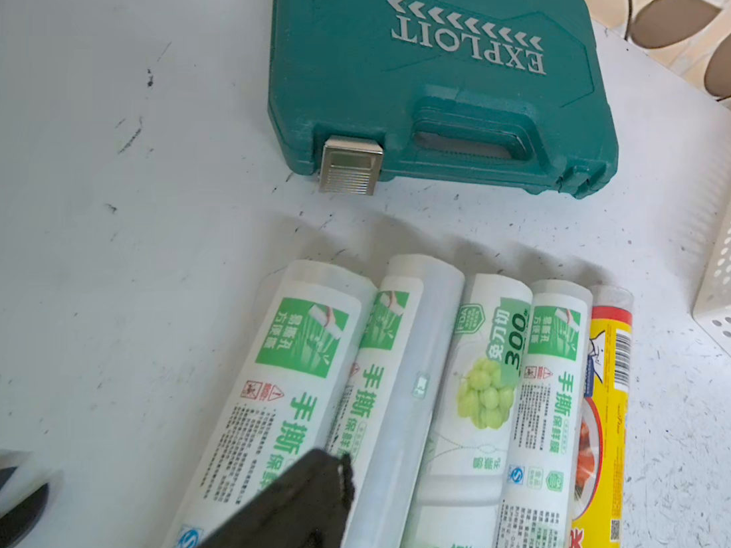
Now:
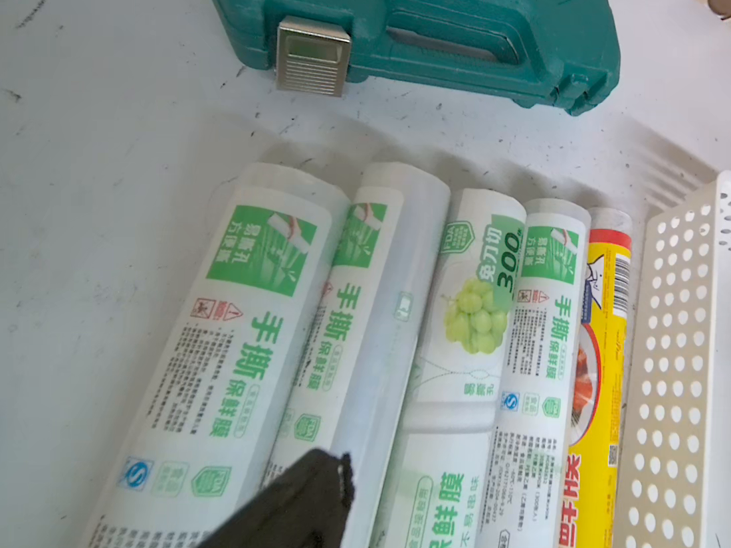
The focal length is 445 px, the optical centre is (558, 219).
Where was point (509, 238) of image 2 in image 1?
[516, 319]
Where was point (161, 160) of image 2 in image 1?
[221, 256]
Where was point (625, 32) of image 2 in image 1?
[625, 119]
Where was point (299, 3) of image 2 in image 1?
[342, 125]
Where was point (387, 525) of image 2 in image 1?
out of view
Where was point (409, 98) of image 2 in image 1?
[430, 191]
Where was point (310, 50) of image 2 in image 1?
[349, 161]
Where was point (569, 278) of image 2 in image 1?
[571, 355]
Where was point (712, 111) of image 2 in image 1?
[711, 187]
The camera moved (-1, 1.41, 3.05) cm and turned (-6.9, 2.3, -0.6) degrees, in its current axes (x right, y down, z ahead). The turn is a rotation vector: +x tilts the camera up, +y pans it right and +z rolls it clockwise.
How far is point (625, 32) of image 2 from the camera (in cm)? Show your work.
In image 1: (625, 119)
Lens distortion: small, but non-square pixels can throw off triangulation
Depth ≈ 43.3 cm
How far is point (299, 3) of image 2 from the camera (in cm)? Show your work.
In image 1: (342, 125)
Lens distortion: small, but non-square pixels can throw off triangulation
Depth ≈ 20.9 cm
